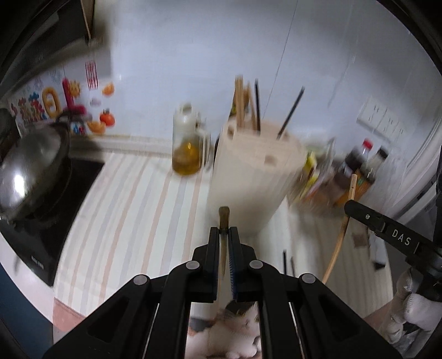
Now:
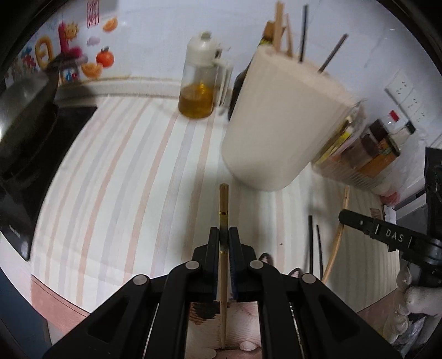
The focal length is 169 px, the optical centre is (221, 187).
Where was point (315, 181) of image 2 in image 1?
[291, 221]
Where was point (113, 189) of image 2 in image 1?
[125, 236]
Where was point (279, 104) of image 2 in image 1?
[236, 180]
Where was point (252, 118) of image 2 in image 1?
[221, 187]
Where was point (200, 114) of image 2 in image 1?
[190, 171]
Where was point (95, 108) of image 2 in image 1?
[103, 163]
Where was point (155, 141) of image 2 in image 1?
[155, 198]
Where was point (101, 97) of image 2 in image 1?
[107, 152]
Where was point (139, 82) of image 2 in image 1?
[139, 142]
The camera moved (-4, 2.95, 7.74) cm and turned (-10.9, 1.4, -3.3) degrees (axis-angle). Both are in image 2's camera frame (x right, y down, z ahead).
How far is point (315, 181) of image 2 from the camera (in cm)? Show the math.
Same point in image 1: (291, 221)
Lens distortion: too large to triangulate
Depth by eye ≈ 31.8 cm
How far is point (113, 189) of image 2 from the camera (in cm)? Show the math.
Same point in image 1: (125, 236)
Lens distortion: too large to triangulate
Depth by eye ≈ 22.4 cm
